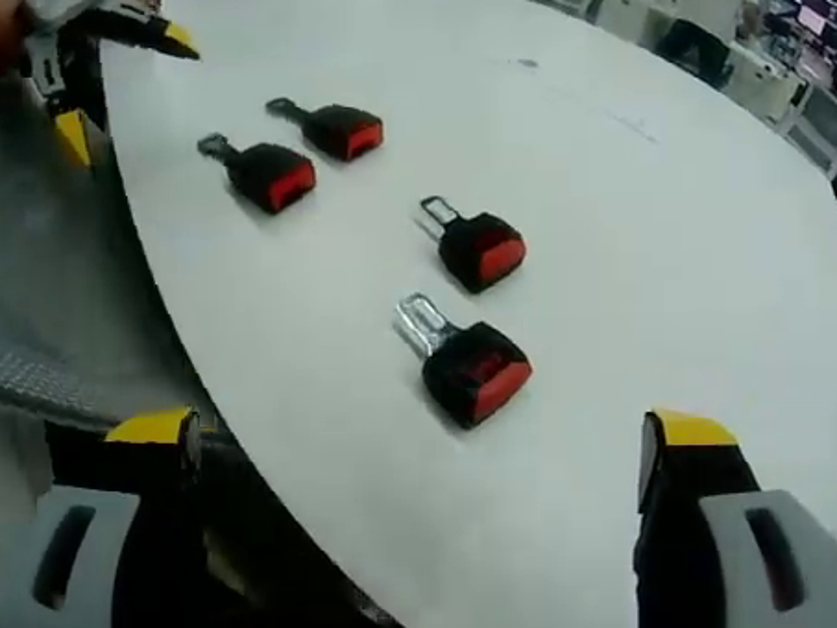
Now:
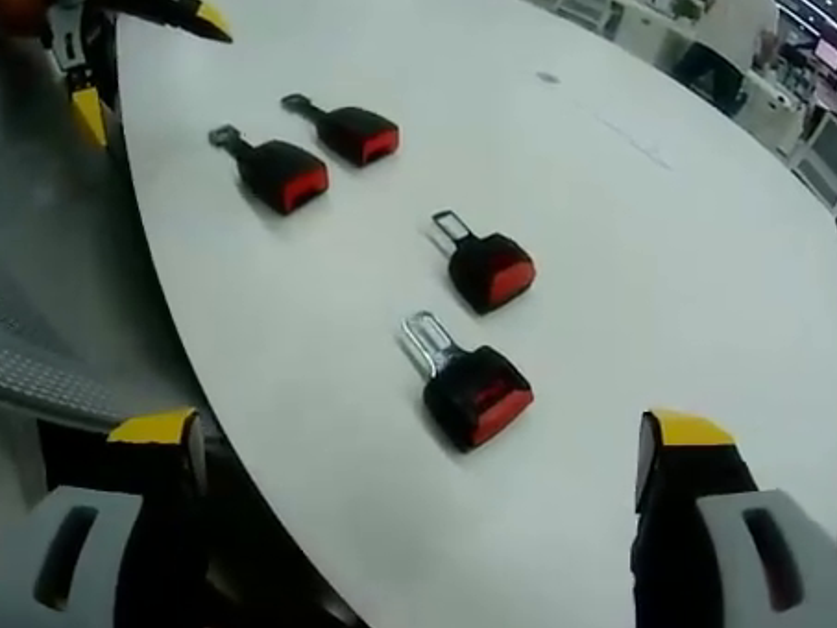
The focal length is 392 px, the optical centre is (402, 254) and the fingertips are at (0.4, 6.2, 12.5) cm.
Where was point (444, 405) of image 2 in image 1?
[443, 383]
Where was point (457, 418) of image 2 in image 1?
[456, 395]
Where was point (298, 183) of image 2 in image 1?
[285, 182]
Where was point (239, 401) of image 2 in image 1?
[238, 399]
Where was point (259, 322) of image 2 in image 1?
[253, 316]
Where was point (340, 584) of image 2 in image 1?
[350, 568]
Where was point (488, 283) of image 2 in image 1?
[478, 262]
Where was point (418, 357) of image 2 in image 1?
[414, 339]
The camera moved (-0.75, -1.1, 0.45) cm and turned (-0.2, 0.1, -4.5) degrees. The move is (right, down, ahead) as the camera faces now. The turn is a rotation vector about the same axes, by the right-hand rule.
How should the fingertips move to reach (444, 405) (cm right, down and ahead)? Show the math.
Same point in image 1: (443, 383)
Lens distortion: too large to triangulate
Depth: about 20.2 cm
Right of the camera: about 2.3 cm
Down from the camera: about 8.2 cm
Offset = (right, down, depth) - fingertips = (2.3, 8.2, 20.2) - (0.4, 6.2, 12.5) = (1.9, 2.0, 7.7) cm
Would closing now pinch that exact spot? no
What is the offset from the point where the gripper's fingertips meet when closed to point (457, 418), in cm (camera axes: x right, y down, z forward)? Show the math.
Same point in image 1: (456, 395)
Lens distortion: too large to triangulate
Depth: about 19.7 cm
Right of the camera: about 3.0 cm
Down from the camera: about 8.8 cm
Offset = (right, down, depth) - fingertips = (3.0, 8.8, 19.7) - (0.4, 6.2, 12.5) = (2.6, 2.6, 7.2) cm
Would closing now pinch that exact spot? no
